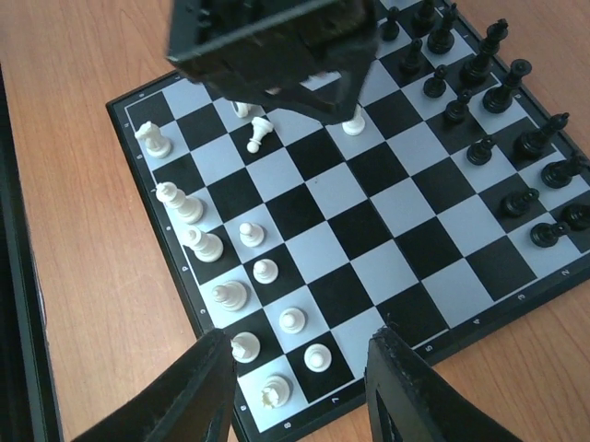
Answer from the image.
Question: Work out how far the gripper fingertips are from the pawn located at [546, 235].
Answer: 197 mm

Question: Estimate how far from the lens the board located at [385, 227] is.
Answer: 238 mm

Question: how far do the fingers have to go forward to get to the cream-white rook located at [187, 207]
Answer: 146 mm

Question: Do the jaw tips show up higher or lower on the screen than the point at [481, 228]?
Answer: lower

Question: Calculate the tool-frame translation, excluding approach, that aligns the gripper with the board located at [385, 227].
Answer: right: 56 mm and down: 36 mm

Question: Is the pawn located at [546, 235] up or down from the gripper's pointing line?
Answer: down

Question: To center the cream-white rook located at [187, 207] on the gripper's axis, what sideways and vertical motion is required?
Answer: left: 75 mm and down: 24 mm

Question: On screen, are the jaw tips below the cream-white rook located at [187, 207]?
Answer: yes

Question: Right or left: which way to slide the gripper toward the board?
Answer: right

